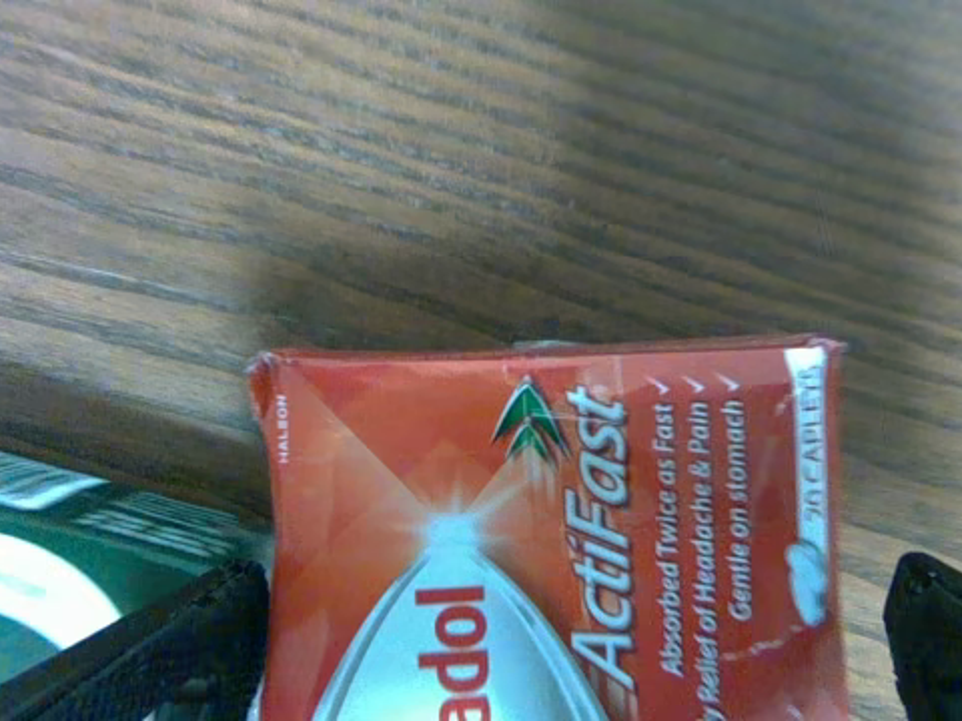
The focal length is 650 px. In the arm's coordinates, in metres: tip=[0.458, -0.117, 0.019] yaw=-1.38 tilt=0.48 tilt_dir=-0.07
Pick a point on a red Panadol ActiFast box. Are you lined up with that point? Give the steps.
Red Panadol ActiFast box: at (550, 503)
Where the gripper would land: (556, 592)
Gap right in the image ≈ -0.002 m
Gap up in the image ≈ 0.015 m
Image right, in the arm's axes = (cos(yaw), sin(yaw)) = (cos(-1.38), sin(-1.38)) = (0.190, -0.982)
Image up, in the arm's axes = (-sin(yaw), cos(yaw)) = (0.982, 0.190)
Move = gap right × image right + gap up × image up = -0.002 × (0.190, -0.982) + 0.015 × (0.982, 0.190) = (0.014, 0.005) m
New position = tip + move = (0.458, -0.117) + (0.014, 0.005) = (0.472, -0.112) m
Distance to move = √(0.014² + 0.005²) = 0.015 m
Lined up (within 0.02 m)? 0.015 < 0.02, so yes
